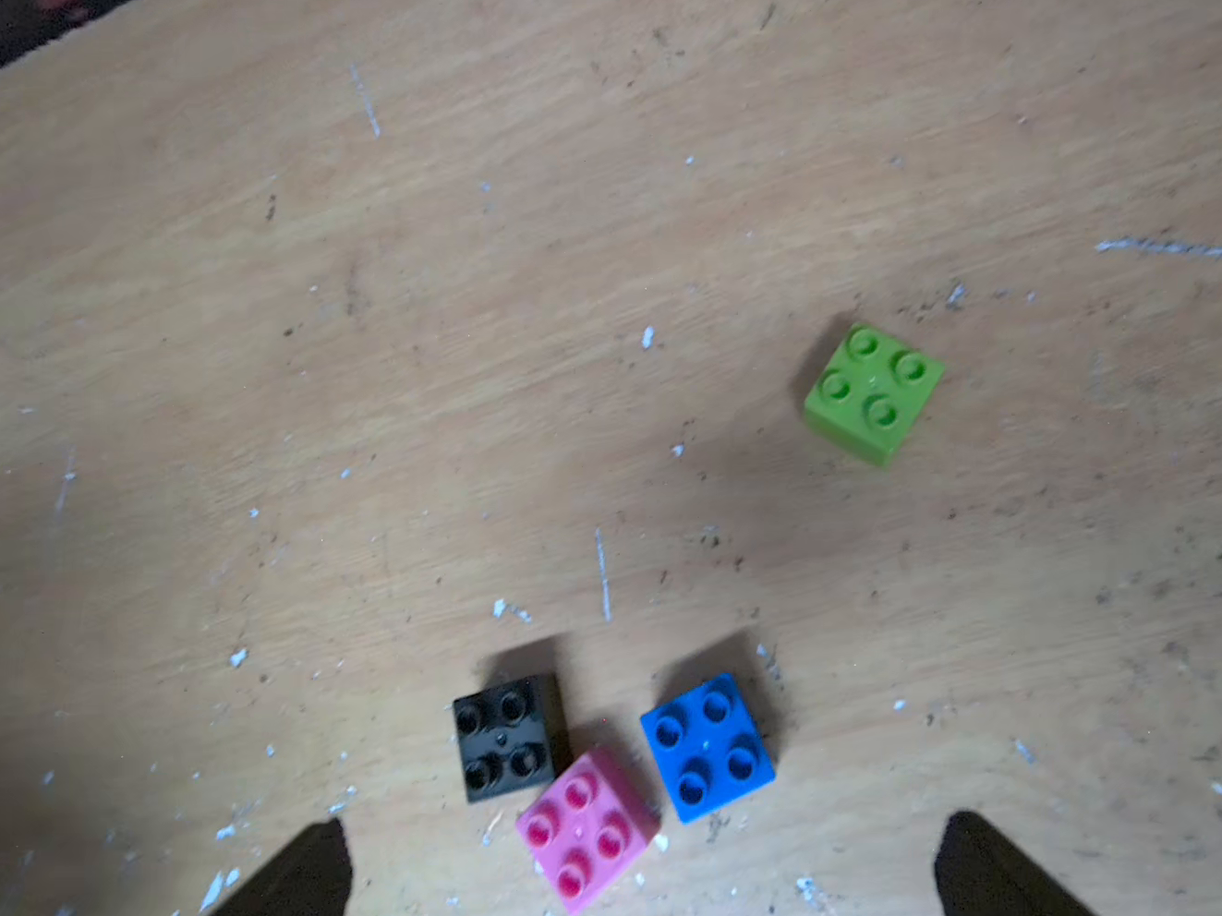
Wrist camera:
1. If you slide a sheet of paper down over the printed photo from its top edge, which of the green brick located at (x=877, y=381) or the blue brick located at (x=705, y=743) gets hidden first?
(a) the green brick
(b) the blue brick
(a)
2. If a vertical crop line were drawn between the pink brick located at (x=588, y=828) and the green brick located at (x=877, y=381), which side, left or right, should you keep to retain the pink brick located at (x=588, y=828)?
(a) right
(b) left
(b)
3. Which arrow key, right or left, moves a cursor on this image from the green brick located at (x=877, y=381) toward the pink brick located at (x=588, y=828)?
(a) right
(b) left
(b)
